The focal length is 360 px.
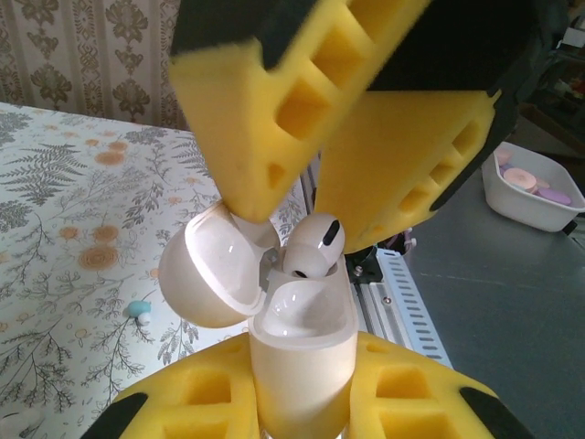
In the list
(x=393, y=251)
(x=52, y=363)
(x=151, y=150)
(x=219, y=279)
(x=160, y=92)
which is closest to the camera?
(x=219, y=279)

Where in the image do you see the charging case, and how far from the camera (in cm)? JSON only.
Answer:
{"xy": [302, 334], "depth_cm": 6.8}

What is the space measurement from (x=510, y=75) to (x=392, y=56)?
0.123 feet

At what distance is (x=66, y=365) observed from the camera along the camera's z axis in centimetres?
29.7

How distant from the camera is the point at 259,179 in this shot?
0.073m

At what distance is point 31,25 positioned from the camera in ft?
1.960

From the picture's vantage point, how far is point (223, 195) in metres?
0.082

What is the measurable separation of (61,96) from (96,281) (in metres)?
0.489

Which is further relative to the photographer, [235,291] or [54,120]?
[54,120]

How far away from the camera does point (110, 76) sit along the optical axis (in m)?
0.658

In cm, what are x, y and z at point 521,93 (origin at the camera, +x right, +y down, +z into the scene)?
(6.6, -3.7, 10.3)

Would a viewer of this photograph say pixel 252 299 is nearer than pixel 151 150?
Yes

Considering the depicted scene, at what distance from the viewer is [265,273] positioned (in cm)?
8.1

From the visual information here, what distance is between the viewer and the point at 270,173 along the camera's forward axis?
0.248ft

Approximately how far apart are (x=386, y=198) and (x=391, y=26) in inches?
1.91

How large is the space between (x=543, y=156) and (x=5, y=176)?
3.259ft

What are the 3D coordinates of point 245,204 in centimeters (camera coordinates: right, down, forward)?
(-1.1, -0.3, 7.8)

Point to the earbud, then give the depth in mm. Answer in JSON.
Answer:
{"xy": [311, 249], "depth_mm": 91}

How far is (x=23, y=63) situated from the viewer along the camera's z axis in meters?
0.633
